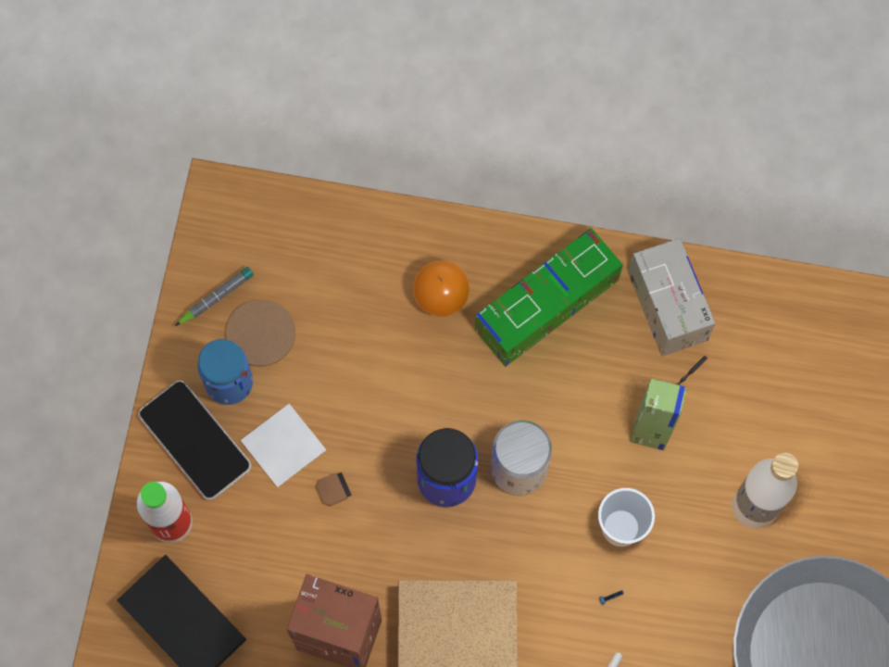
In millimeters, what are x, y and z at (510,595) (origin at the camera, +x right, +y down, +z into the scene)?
(83, 328, 2464)

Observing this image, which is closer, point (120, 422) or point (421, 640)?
point (421, 640)

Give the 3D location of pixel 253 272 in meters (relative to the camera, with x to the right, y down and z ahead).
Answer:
(-0.256, -0.081, 2.629)

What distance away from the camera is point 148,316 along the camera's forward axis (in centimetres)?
338.8

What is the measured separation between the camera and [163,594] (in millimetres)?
2481

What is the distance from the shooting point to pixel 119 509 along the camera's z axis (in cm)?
253.4

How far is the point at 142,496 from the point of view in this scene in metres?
2.366

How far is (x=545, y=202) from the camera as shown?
11.323ft

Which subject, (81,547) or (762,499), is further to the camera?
(81,547)

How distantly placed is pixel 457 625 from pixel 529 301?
427 millimetres

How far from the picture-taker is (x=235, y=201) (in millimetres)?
2659

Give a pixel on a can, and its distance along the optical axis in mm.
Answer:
(520, 458), 2443 mm

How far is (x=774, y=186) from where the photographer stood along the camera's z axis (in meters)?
3.461

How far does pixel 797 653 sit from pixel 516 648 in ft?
1.174

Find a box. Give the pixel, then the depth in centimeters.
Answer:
(181, 617), 247.2 centimeters

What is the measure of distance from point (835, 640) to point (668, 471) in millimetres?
299

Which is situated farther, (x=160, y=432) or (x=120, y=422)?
(x=120, y=422)

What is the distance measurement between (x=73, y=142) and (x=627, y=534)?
1.439 metres

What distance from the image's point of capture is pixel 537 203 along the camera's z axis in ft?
11.321
